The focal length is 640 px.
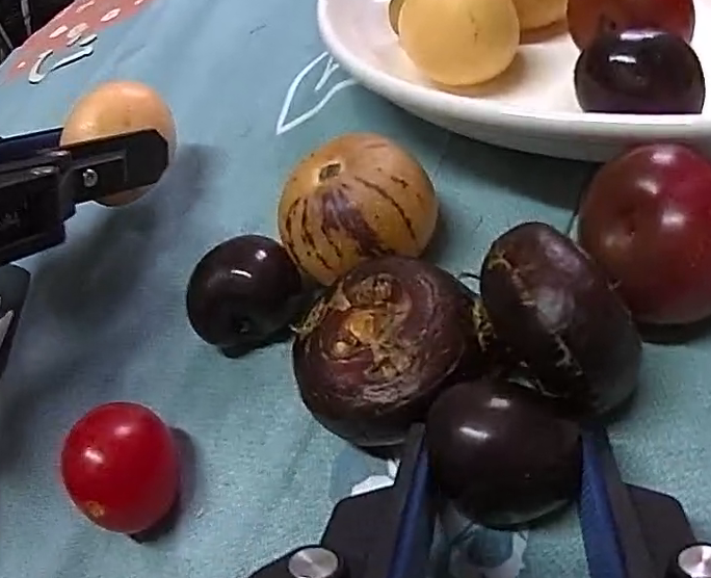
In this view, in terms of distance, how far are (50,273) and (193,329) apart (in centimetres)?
9.2

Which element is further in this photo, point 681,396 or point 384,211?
point 384,211

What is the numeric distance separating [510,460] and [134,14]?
1.438 feet

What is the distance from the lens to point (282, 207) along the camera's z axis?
0.167 m

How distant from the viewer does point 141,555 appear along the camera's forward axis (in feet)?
0.480

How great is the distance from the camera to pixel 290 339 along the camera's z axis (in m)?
0.173

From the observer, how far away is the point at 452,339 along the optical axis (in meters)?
0.125

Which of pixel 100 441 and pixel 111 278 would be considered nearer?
pixel 100 441

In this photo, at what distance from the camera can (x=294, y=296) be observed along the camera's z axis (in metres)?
0.167

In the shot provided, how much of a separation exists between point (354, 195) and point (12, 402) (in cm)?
14.5

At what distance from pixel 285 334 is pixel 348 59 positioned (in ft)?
0.273

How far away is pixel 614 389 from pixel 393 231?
6.5 cm

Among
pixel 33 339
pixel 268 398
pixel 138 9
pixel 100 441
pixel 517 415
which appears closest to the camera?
pixel 517 415

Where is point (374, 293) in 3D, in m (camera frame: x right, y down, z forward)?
(0.004, 0.001, 0.139)

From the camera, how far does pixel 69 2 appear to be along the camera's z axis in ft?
4.736

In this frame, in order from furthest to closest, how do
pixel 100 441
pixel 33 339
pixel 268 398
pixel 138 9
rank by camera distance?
pixel 138 9 > pixel 33 339 > pixel 268 398 > pixel 100 441

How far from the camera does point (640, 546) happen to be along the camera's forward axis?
0.245 ft

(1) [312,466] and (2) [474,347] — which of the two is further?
(1) [312,466]

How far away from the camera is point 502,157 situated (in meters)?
0.184

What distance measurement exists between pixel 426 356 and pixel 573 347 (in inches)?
1.17

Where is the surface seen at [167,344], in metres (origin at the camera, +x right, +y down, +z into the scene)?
(-0.058, 0.017, 0.190)

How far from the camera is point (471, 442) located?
107mm

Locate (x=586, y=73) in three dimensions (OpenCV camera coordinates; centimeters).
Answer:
(5.9, -5.7, 15.3)
